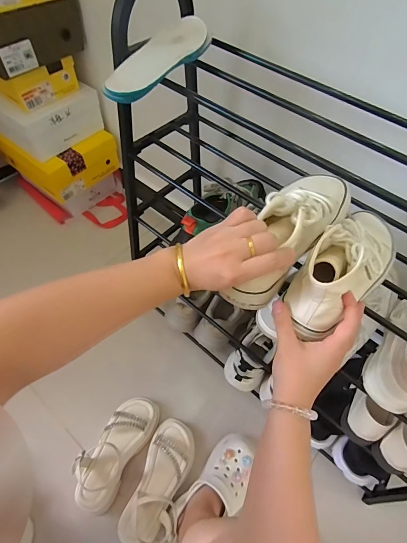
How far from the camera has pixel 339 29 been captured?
79.0 cm

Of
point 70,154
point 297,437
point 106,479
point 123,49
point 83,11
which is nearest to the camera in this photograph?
point 297,437

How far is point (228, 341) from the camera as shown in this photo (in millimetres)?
850

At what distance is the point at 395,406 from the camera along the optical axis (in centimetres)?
47.3

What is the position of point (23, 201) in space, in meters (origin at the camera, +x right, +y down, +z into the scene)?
(-0.663, -0.258, 1.169)

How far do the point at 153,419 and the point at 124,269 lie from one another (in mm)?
565

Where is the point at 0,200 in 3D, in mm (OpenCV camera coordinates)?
(-729, -254, 1139)

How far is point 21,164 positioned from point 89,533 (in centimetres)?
105.6

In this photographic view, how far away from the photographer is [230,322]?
2.622 ft

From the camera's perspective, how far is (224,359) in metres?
0.826

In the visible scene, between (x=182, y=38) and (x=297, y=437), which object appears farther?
(x=182, y=38)

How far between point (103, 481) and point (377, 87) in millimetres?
1126

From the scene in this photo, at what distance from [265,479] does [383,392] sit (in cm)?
28.2

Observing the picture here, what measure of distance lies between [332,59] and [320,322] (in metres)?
0.796

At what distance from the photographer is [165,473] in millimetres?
671

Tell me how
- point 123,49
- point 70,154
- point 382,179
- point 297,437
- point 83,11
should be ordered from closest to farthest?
point 297,437, point 123,49, point 382,179, point 83,11, point 70,154

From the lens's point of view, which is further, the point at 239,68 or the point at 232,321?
the point at 232,321

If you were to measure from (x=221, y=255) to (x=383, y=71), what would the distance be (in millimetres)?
808

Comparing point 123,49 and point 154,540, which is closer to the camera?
point 123,49

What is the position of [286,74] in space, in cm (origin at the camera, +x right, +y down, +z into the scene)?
(15.2, -35.9, 58.3)

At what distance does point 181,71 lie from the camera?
594 millimetres

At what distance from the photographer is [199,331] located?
83.8 centimetres

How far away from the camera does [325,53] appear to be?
824mm
